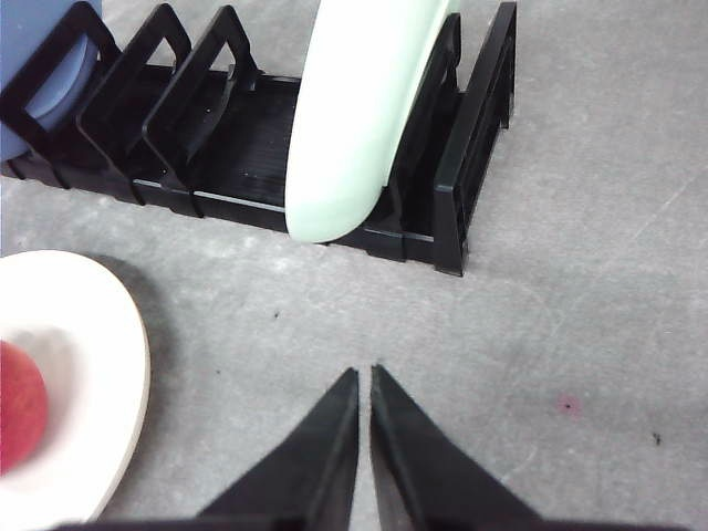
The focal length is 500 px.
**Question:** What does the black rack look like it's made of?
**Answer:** Probably plastic

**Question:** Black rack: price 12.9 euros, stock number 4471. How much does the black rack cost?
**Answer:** The black rack costs 12.9 euros.

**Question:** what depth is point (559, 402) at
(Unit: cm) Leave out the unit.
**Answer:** 23.2

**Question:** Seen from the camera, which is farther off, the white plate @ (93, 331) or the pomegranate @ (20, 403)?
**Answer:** white plate

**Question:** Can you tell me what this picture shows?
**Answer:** A black rack holding a pale green dish and a blue one stands on a grey surface, near a white plate with a round red object on it, with dark gripper fingers at the bottom edge.

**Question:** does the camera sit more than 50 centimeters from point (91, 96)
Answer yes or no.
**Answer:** No.

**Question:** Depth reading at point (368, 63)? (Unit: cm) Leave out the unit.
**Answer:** 14.7

